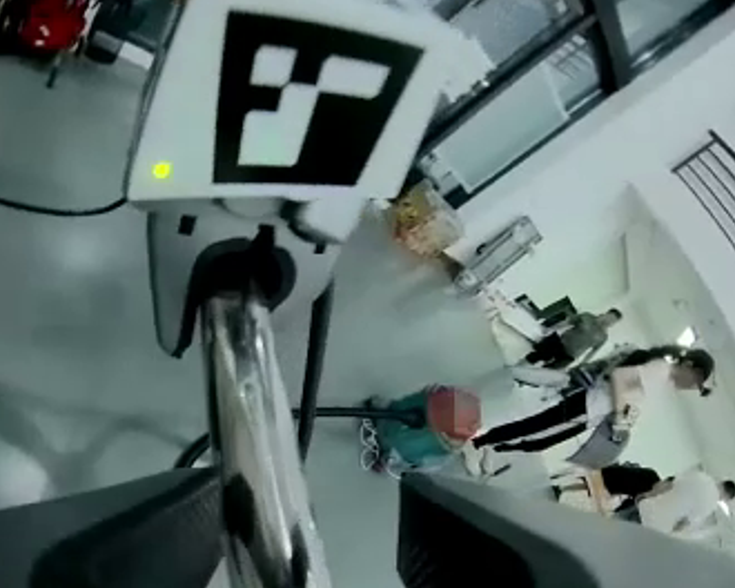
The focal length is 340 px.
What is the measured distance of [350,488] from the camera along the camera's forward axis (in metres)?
1.296

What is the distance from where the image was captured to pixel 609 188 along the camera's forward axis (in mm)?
3614

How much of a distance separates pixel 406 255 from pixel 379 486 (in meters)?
2.289

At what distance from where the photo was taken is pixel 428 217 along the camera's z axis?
314.0 cm

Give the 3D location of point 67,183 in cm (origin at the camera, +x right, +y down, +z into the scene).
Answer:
(-114.6, -45.9, 97.6)

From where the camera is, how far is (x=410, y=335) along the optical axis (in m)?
2.471

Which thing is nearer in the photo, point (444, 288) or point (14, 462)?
point (14, 462)

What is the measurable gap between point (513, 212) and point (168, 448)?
3881 mm

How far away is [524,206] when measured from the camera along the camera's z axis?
3633 millimetres

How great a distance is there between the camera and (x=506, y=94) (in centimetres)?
280.0

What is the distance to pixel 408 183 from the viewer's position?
11.262ft

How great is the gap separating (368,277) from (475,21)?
2.106 meters

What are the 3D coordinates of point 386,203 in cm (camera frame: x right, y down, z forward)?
(20.8, -94.1, 350.6)

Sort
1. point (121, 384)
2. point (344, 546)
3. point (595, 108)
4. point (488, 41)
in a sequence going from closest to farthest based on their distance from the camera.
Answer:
point (121, 384) → point (344, 546) → point (488, 41) → point (595, 108)

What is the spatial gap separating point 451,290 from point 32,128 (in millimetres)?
3810

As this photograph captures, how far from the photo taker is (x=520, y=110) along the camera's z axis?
9.749 ft

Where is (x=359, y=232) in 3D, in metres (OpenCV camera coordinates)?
(-0.059, -0.503, 2.757)

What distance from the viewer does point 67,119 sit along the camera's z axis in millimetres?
1092

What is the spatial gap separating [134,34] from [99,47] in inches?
10.92

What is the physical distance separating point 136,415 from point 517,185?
147.33 inches

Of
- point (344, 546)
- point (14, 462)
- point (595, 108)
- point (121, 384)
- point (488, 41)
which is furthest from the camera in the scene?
point (595, 108)

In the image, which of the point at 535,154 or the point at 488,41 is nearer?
the point at 488,41

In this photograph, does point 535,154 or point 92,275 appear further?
point 535,154
